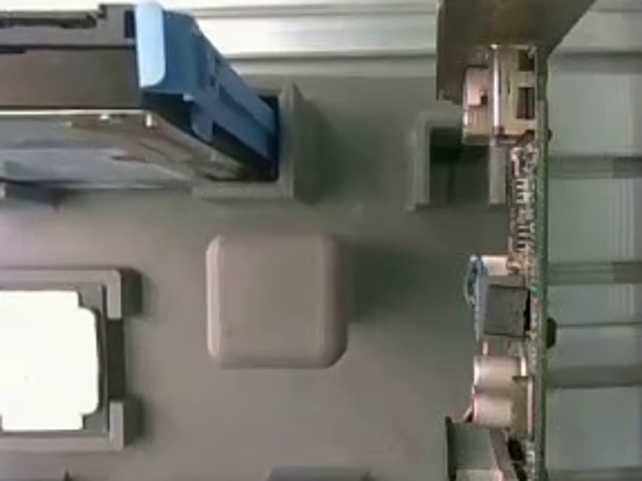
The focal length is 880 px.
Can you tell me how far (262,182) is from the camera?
11.67 inches

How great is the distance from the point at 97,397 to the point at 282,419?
6.6 centimetres

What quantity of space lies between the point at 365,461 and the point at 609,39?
0.602ft

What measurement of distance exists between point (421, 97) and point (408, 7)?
3.5cm

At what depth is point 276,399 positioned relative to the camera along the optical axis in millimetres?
332

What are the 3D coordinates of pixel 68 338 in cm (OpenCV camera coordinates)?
(-8.8, 3.5, 32.4)

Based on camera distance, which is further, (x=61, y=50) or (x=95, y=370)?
(x=95, y=370)

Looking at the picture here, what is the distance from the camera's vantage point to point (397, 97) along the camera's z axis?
329 millimetres

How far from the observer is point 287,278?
19.0 cm

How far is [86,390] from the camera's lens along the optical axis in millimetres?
323

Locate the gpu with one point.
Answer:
[508,309]

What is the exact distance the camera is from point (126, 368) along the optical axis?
337mm

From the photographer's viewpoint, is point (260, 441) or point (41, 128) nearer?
point (41, 128)

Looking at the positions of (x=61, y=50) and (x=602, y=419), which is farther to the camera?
(x=602, y=419)

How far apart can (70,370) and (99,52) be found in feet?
0.548

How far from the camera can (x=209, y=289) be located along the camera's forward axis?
0.639 feet

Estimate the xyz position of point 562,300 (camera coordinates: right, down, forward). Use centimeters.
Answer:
(9.2, 2.3, 32.6)

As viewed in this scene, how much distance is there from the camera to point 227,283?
0.192 meters
